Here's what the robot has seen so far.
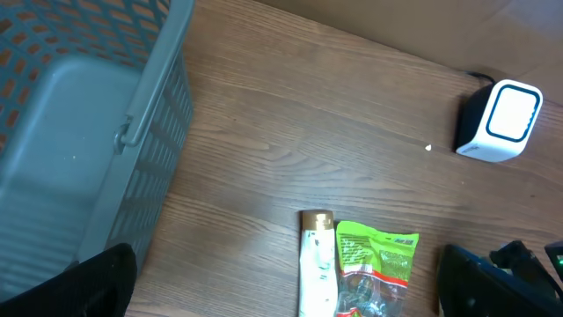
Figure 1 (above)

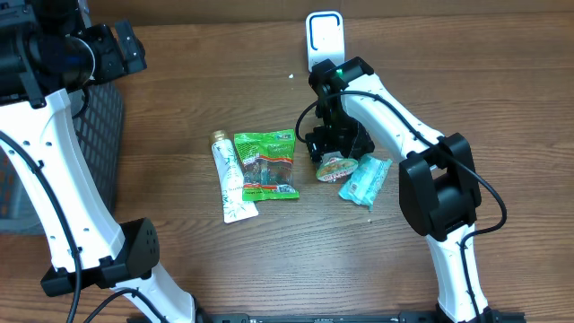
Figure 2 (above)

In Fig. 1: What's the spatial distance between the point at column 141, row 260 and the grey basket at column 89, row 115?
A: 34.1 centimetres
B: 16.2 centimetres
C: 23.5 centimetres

C

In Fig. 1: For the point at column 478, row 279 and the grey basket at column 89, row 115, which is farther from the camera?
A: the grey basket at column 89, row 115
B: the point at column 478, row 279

A

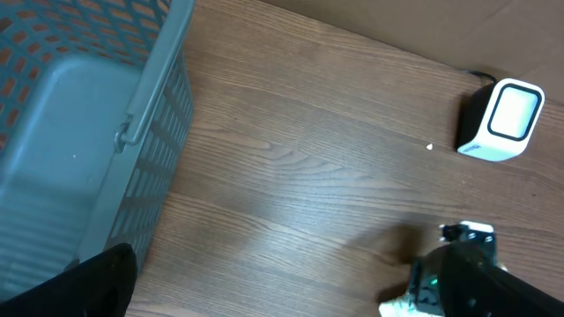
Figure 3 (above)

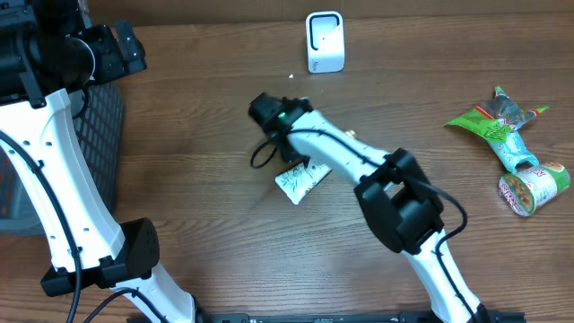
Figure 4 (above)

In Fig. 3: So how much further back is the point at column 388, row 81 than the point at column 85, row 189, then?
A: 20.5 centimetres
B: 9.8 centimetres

B

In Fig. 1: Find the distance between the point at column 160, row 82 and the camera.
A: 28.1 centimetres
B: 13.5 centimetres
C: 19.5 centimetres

C

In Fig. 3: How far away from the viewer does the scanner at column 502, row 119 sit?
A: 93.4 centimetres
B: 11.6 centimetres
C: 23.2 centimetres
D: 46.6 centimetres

D

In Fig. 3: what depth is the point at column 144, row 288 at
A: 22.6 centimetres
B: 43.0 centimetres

B

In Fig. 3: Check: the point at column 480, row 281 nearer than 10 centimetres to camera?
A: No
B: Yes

B

